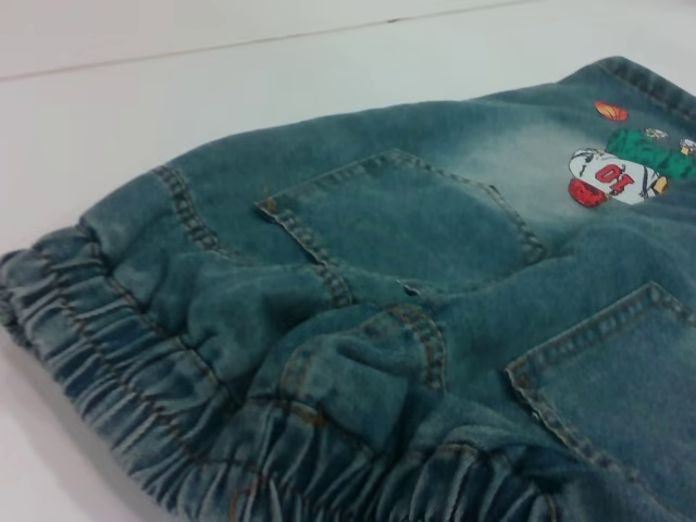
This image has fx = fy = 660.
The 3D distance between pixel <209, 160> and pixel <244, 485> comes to 192 mm.
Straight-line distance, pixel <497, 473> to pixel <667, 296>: 163 mm.
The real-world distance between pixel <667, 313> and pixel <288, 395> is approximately 207 mm.
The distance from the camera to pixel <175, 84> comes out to 450 mm.
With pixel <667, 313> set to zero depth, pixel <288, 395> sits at -85 mm.
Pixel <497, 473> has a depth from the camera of 245 mm.
